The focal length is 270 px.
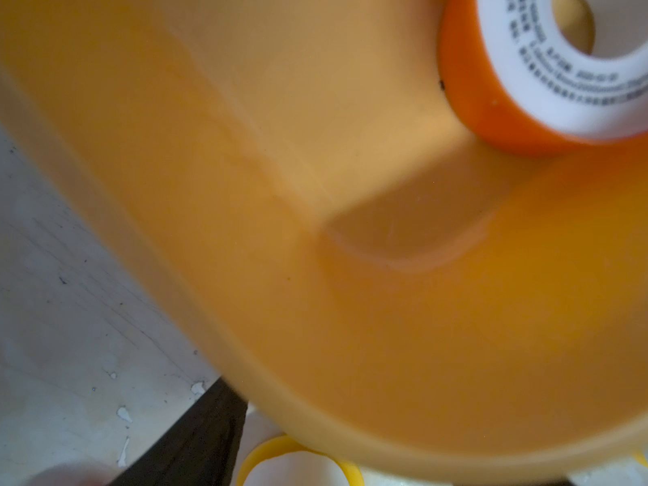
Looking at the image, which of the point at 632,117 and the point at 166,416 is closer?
the point at 632,117

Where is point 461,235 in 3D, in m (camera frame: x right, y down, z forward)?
(0.049, -0.003, 0.093)

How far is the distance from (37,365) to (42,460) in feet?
0.141

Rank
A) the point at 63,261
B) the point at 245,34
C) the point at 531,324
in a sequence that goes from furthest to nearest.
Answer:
the point at 63,261 → the point at 245,34 → the point at 531,324

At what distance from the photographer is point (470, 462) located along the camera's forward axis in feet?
0.137

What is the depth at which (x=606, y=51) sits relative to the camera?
0.229 ft

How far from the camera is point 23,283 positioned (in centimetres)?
11.4

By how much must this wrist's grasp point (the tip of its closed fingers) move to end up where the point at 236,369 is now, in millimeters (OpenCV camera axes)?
(-17, -31, -57)

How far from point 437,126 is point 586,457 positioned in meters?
0.083

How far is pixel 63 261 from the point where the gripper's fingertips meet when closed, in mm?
114

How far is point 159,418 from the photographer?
0.121 metres

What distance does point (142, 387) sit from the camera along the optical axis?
119 millimetres

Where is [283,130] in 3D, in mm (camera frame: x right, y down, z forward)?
(-13, -36, 91)

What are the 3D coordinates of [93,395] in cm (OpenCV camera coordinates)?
(-9.6, 6.0, 12.1)

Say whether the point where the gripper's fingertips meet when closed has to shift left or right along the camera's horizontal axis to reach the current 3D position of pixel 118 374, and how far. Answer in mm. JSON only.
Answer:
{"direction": "left", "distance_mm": 89}

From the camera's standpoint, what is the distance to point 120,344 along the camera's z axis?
116mm

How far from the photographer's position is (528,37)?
62mm

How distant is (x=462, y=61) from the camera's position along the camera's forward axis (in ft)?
0.238

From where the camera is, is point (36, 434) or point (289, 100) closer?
point (289, 100)

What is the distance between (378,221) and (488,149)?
0.144 feet

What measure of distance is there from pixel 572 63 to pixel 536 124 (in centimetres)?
1.5

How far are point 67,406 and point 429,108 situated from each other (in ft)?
0.598

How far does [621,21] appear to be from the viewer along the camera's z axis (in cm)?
6.7

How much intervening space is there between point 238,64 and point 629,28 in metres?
0.110

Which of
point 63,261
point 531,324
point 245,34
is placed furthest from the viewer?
point 63,261

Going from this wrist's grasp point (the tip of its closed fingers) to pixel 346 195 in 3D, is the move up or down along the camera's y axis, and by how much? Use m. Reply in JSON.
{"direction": "up", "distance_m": 0.063}
